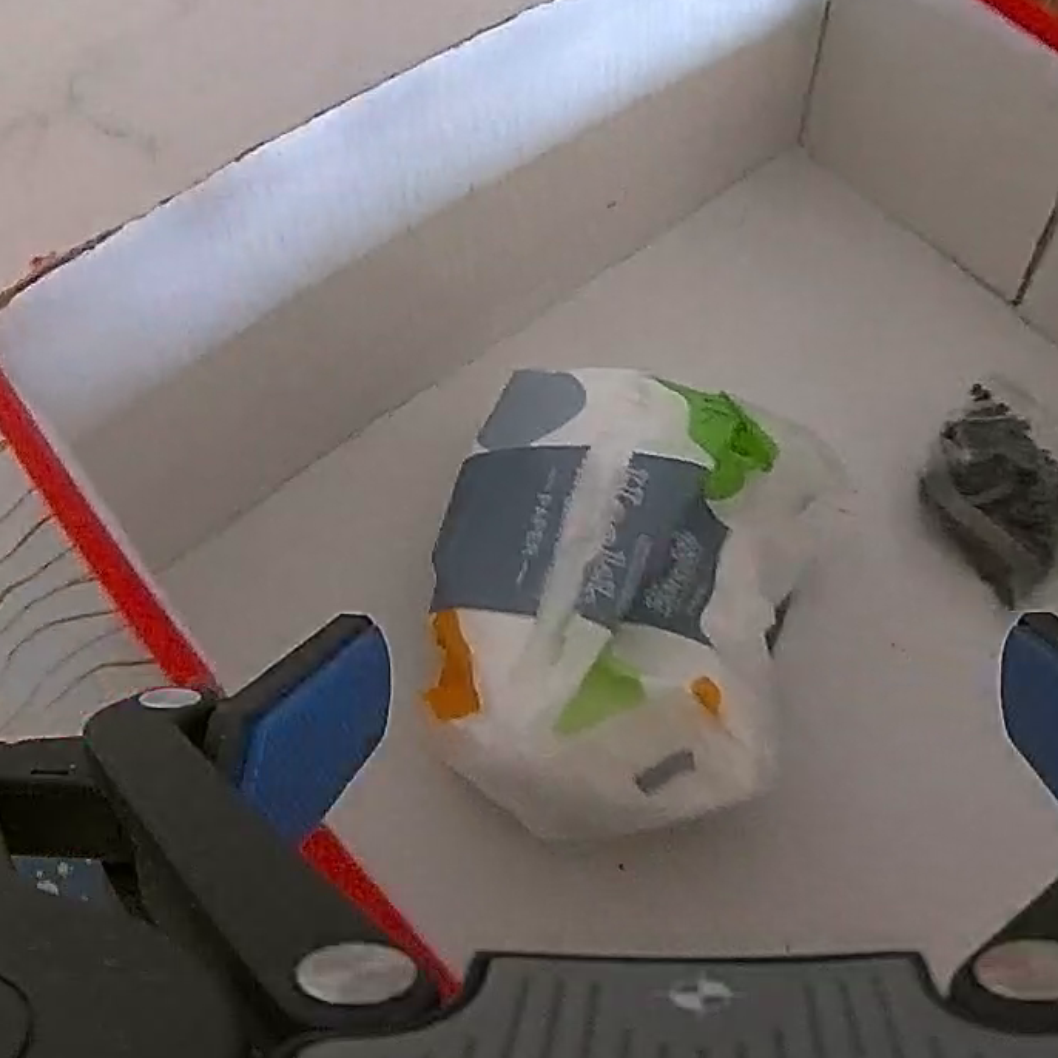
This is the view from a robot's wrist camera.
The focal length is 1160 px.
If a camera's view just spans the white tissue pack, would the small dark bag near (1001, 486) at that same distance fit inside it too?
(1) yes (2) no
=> (1) yes
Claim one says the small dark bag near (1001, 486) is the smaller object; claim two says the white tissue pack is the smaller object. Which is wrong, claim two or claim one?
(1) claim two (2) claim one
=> (1) claim two
